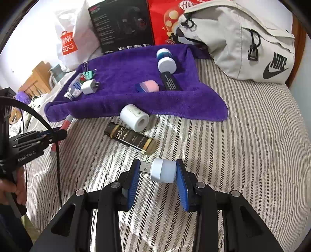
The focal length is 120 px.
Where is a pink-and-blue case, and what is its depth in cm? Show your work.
Position in the image: (148, 86)
Edges: (135, 87), (158, 85)
Apparent span = √((158 - 135)² + (87 - 85)²) = 23 px
Actual span ≈ 3.6 cm
Distance from the camera = focal length · actual span / apparent span = 120 · 3.6 / 23 = 18.8 cm
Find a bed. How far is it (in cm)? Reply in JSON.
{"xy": [243, 124], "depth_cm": 15.2}
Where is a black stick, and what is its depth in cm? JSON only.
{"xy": [171, 81], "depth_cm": 19.4}
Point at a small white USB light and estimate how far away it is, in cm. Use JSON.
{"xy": [161, 170], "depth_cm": 9.9}
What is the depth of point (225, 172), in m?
0.122
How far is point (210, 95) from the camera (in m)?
0.144
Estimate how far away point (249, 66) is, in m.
0.159
